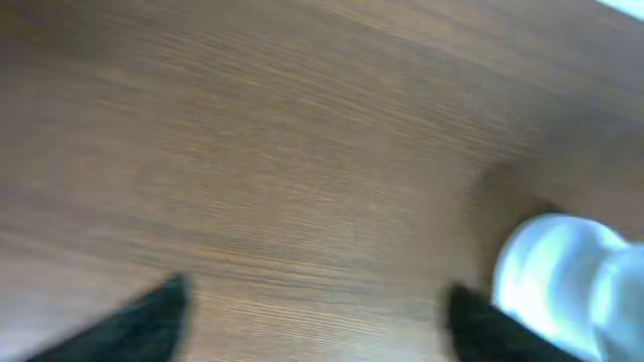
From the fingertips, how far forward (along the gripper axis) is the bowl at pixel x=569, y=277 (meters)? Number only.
0.142
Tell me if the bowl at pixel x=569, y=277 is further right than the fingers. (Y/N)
Y
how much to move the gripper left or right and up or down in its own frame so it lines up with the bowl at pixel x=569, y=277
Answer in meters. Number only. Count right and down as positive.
(0.211, 0.122)
